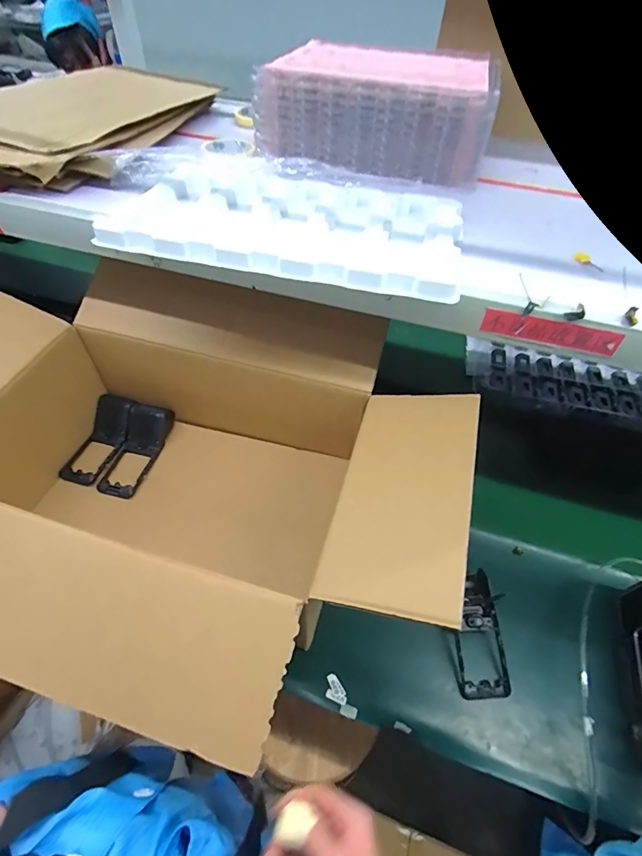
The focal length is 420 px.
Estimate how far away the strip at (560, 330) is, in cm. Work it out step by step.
Endpoints: (482, 319), (619, 347)
Real size ≈ 15.7 cm
Size in pixels = √((619 − 482)² + (347 − 319)²) = 140 px
Depth = focal length × real size / size in pixels = 420 × 15.7 / 140 = 47.1 cm
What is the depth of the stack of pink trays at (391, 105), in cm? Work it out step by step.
Endpoints: (253, 102), (493, 124)
Real size ≈ 41.8 cm
Size in pixels = √((493 − 253)² + (124 − 102)²) = 241 px
Depth = focal length × real size / size in pixels = 420 × 41.8 / 241 = 72.8 cm
